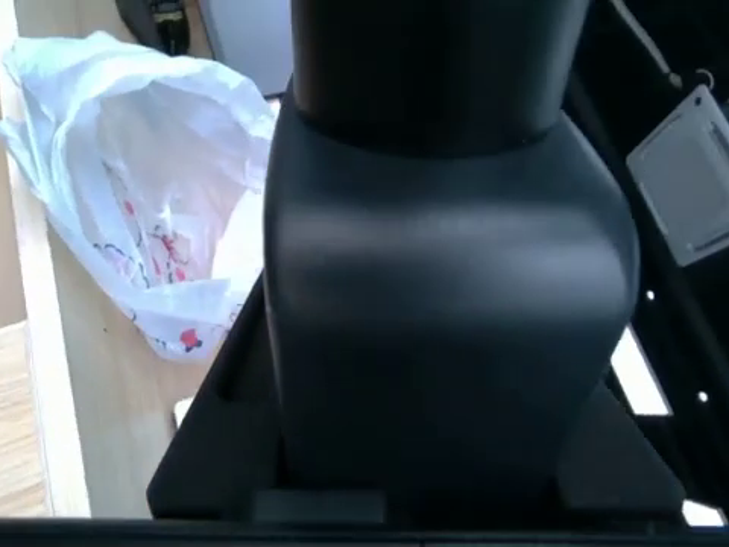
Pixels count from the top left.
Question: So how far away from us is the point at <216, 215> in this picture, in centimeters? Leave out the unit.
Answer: 55.3

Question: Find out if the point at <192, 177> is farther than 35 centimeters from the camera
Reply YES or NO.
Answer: YES.

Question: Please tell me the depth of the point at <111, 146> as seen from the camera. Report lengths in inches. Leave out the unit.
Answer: 18.9

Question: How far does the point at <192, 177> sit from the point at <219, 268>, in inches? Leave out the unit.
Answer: 4.4

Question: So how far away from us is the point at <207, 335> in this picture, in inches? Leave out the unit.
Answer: 16.4

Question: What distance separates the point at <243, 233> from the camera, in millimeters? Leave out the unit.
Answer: 563

